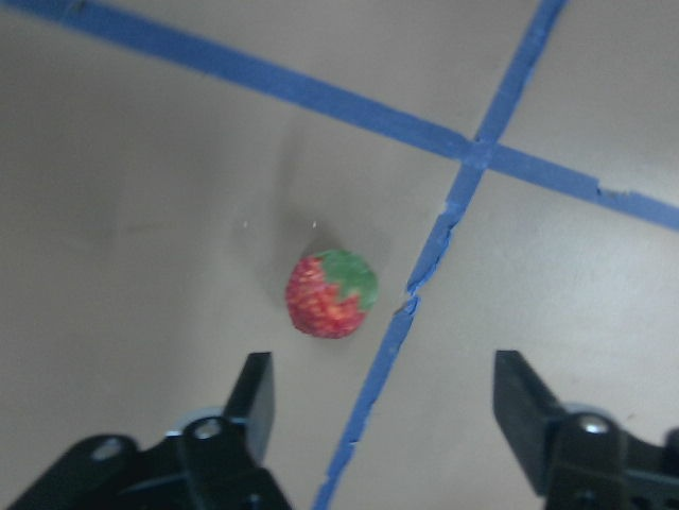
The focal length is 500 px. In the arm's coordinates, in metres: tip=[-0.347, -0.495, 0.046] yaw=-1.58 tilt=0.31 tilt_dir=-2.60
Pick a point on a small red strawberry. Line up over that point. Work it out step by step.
Small red strawberry: pixel (331, 292)
Going straight down, the gripper lands at: (364, 313)
Gap right in the image ≈ -0.012 m
Gap up in the image ≈ 0.012 m
Image right, in the arm's axes = (cos(yaw), sin(yaw)) = (cos(-1.58), sin(-1.58)) = (-0.009, -1.000)
Image up, in the arm's axes = (-sin(yaw), cos(yaw)) = (1.000, -0.009)
Move = gap right × image right + gap up × image up = -0.012 × (-0.009, -1.000) + 0.012 × (1.000, -0.009) = (0.012, 0.012) m
Goal = tip + move = (-0.347, -0.495) + (0.012, 0.012) = (-0.335, -0.483) m
Length of the move = √(0.012² + 0.012²) = 0.017 m
Already lined up (within 0.02 m)? 0.017 < 0.02, so yes
